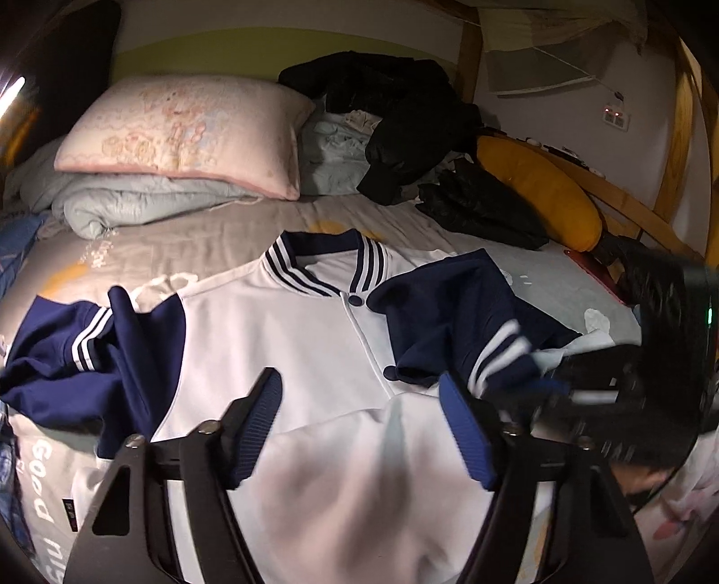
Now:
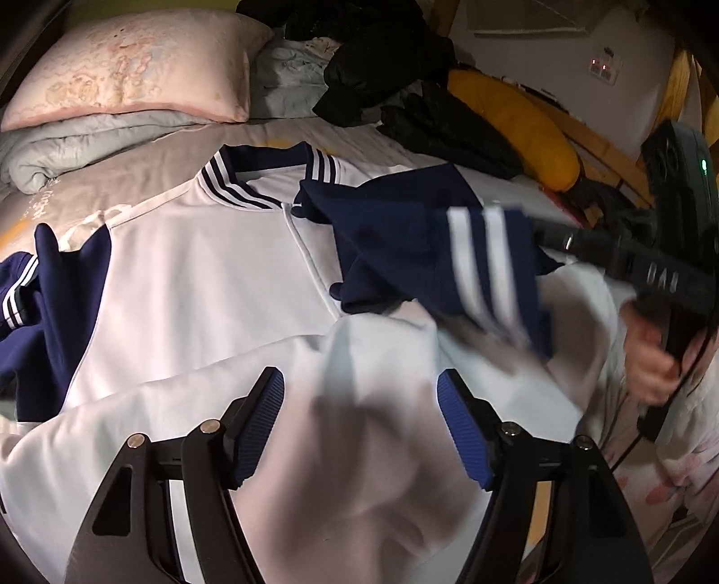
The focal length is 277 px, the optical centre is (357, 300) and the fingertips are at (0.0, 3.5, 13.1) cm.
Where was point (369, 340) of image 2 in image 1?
[417, 413]
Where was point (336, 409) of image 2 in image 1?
[391, 466]
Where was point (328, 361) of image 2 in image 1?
[386, 430]
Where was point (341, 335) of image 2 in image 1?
[395, 409]
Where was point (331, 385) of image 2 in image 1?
[388, 448]
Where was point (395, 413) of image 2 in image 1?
[434, 467]
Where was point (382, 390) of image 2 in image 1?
[427, 449]
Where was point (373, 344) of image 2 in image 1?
[420, 416]
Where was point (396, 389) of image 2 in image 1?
[436, 450]
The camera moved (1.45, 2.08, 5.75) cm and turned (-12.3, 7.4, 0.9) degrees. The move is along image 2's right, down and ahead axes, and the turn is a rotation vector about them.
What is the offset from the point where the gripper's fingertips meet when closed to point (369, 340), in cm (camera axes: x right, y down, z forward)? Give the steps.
In image 1: (417, 413)
Lens distortion: too large to triangulate
Depth by eye ≈ 17.7 cm
Right of the camera = (x − centre x) × depth / focal length = (369 − 357) × 17.7 / 277 = 0.8 cm
Down from the camera = (y − centre y) × depth / focal length = (340 − 300) × 17.7 / 277 = 2.6 cm
Offset = (right, down, depth) − fingertips = (0.8, 2.6, 17.7) − (0.0, 3.5, 13.1) = (0.8, -0.9, 4.6) cm
Is that point where the fingertips would close? no
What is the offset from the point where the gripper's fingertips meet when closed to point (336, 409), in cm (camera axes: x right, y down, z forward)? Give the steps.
In image 1: (391, 466)
Lens distortion: too large to triangulate
Depth by eye ≈ 14.5 cm
Right of the camera ≈ -1.2 cm
Down from the camera ≈ 6.1 cm
Offset = (right, down, depth) − fingertips = (-1.2, 6.1, 14.5) − (0.0, 3.5, 13.1) = (-1.2, 2.6, 1.4) cm
Is that point where the fingertips would close? no
